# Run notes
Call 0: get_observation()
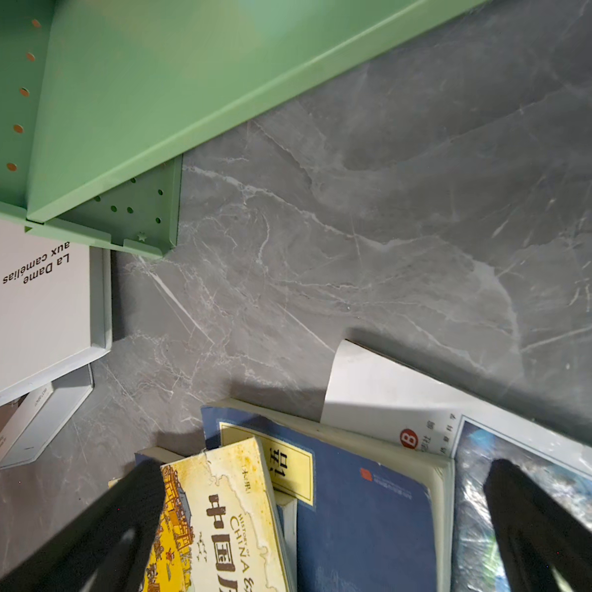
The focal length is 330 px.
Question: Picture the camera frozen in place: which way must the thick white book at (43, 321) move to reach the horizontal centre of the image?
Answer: right

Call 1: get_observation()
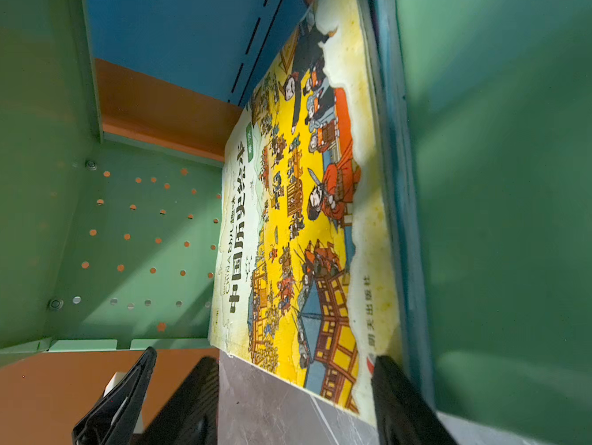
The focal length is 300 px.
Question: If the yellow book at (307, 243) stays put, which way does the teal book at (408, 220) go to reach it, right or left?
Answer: left

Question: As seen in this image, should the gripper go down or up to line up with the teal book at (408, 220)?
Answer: up

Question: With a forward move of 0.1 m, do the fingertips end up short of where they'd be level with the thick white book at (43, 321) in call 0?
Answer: yes

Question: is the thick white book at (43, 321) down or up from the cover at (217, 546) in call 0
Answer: up

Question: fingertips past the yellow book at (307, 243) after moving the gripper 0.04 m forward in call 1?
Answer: no

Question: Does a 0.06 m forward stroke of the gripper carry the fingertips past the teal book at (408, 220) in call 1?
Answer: yes

